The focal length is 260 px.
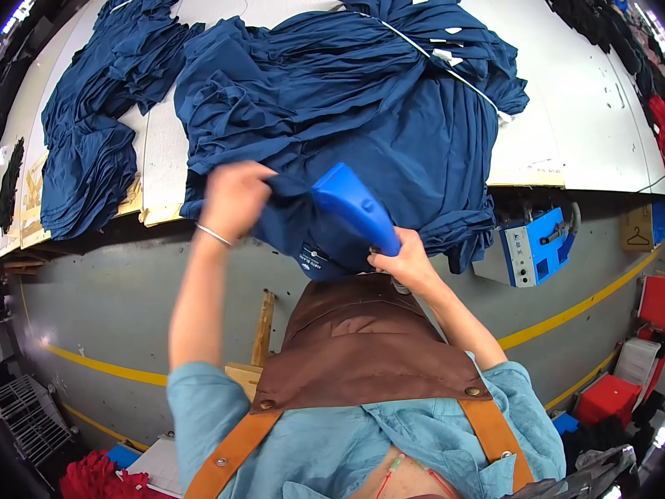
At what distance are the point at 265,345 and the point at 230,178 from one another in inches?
30.37

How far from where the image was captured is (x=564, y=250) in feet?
2.594

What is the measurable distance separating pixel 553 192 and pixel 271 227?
115.9cm

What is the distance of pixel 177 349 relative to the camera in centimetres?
29.0

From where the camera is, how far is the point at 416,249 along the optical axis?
0.348 metres

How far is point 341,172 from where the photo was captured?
323mm

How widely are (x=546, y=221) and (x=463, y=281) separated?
2.164 ft

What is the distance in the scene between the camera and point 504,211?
990mm

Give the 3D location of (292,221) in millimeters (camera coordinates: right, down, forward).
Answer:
(-63, -43, 395)

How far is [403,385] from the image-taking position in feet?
0.672

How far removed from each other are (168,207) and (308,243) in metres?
0.383

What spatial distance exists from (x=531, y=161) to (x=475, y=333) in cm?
53.5

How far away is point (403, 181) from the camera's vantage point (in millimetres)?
438

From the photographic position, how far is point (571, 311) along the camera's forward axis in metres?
1.470

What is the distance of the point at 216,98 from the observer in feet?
1.035

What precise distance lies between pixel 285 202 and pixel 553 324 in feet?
7.034

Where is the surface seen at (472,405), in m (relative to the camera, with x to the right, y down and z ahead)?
(0.135, 0.153, 0.186)

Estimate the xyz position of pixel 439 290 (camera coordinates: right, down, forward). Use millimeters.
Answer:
(155, 61, 346)
